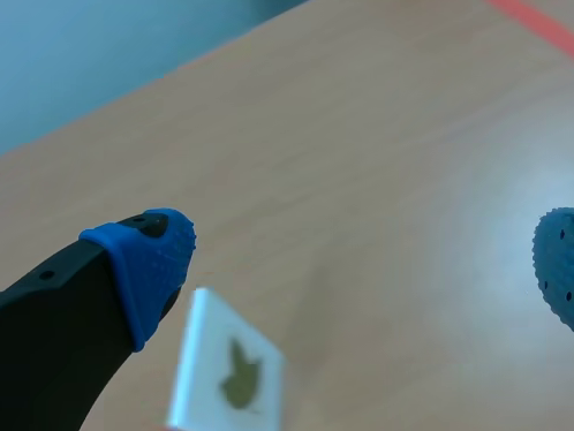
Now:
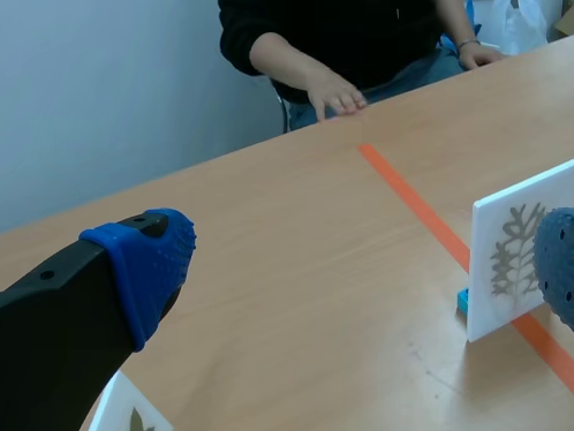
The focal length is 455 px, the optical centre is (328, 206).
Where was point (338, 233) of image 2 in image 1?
[453, 88]
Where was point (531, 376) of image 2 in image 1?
out of view
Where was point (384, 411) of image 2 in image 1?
hidden
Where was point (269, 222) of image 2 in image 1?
[355, 88]
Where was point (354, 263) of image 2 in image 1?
[485, 123]
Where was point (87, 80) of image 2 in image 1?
out of view
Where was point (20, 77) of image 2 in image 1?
out of view
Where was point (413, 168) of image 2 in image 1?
out of view
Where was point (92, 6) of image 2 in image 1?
out of view
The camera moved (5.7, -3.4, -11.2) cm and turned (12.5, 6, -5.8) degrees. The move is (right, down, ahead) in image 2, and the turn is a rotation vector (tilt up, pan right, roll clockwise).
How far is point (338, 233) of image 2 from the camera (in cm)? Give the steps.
Match in image 1: (453, 88)
Lens distortion: small
With the camera's turn undone = (453, 88) rotated by (-12.5, -6, 5.8) degrees = (406, 201)
Disparity in x = 406 - 338 = 68 px
Pixels from centre = 406 - 328 = 78 px
Depth = (focal length * move right - pixels from centre * move ahead) / disparity = (455 * 5.7 - 78 * (-11.2)) / 68 = (2593.5 - (-873.6)) / 68 = 3467.1 / 68 = 51.0 cm
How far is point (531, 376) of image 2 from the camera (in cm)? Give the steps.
Match in image 1: out of view, so can't triangulate
Depth ≈ 35.1 cm
